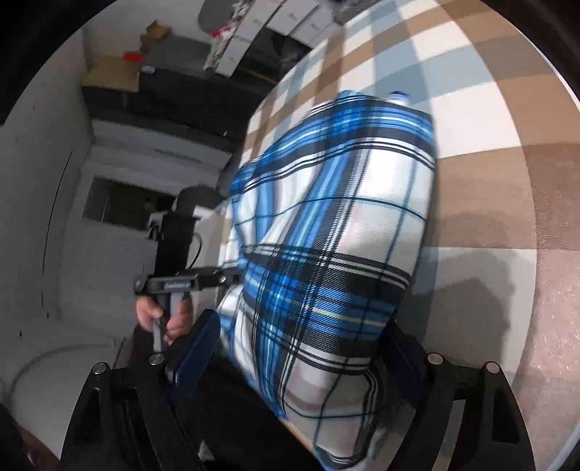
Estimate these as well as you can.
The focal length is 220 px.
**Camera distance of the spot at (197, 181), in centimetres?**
310.1

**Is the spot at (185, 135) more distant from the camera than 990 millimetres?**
yes

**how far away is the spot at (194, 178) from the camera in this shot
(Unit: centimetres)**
304.9

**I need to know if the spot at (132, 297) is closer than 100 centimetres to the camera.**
no

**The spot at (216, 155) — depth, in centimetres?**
269.7

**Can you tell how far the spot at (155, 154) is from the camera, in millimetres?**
2609

